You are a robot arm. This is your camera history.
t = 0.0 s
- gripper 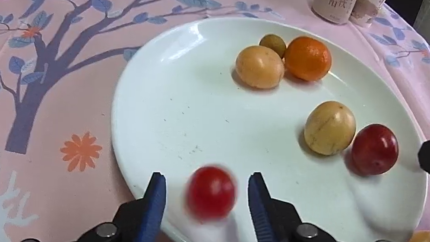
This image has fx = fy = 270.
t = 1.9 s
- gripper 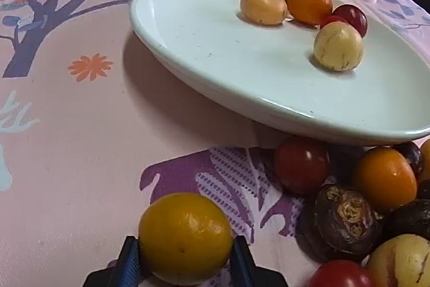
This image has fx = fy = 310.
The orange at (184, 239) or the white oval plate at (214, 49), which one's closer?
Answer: The orange is closer to the camera.
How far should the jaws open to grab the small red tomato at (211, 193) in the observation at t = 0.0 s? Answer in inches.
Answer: 1.1 inches
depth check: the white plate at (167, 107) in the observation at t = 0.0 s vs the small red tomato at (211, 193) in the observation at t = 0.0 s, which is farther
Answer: The white plate is the farther one.
